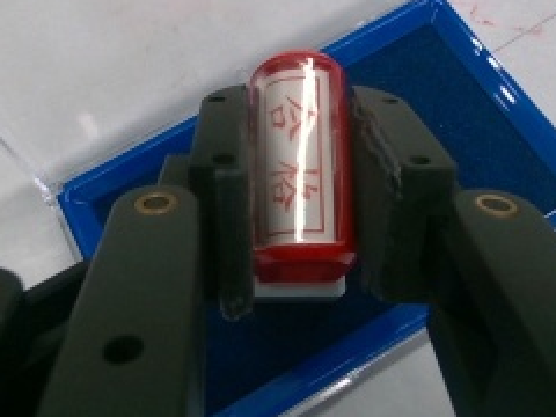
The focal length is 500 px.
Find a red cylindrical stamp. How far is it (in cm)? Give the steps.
Pixel: (295, 86)
Opposite edges: (297, 51), (306, 280)
Size in the image = sqrt((306 - 297)^2 + (280 - 51)^2) = 229 px
Physical size ≈ 5.0 cm
Distance = focal length * physical size / size in the image = 500 * 5.0 / 229 = 10.9 cm
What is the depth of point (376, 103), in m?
0.106
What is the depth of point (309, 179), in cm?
10.3
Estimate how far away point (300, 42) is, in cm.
17.4
